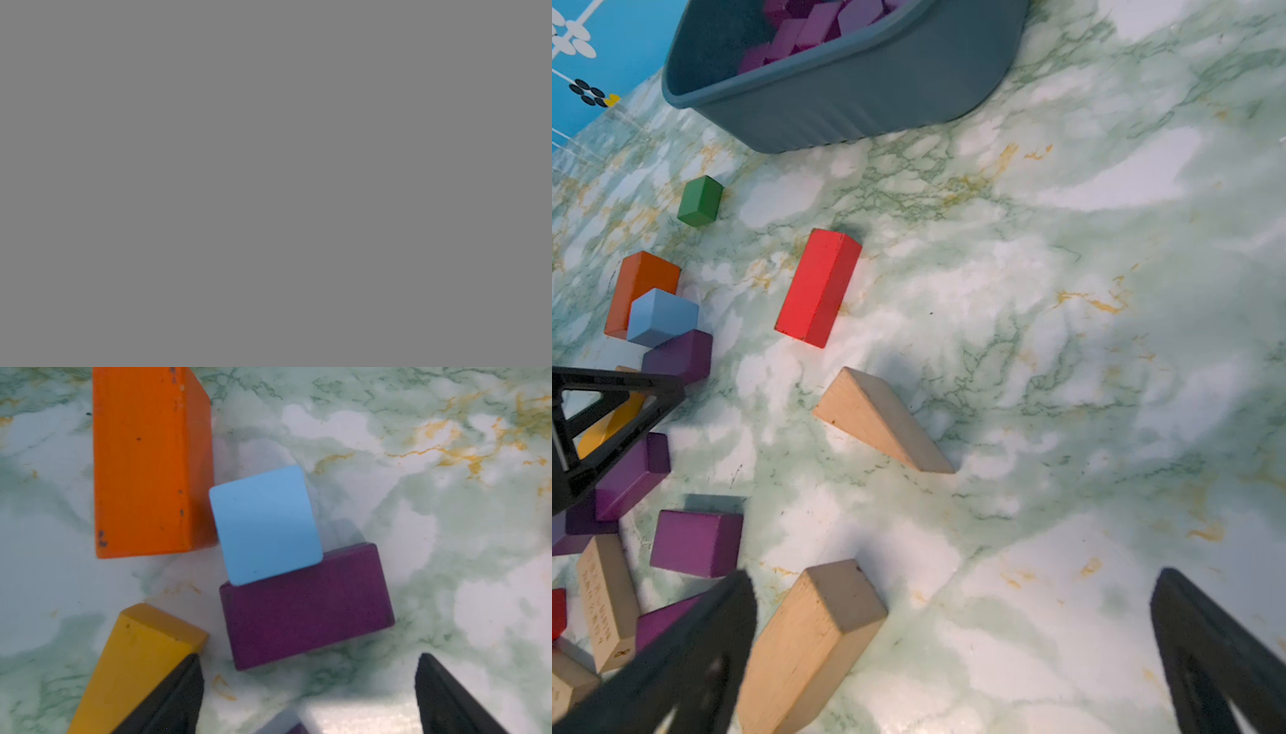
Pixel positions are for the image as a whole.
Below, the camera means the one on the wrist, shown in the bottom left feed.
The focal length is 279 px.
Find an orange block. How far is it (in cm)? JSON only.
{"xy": [150, 458], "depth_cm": 8.7}
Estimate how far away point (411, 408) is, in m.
0.123
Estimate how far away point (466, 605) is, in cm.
11.8
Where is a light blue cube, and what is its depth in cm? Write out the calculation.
Position in the image: (265, 524)
Opposite edges: (252, 475), (278, 574)
Span in pixels = √((278 − 252)² + (574 − 475)²) = 102 px
Real span ≈ 3.0 cm
Depth = focal length × real span / span in pixels = 279 × 3.0 / 102 = 8.2 cm
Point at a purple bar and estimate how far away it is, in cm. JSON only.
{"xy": [306, 607], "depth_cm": 10.2}
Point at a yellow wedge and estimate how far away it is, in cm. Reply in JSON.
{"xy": [132, 666], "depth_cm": 9.7}
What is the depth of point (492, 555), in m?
0.120
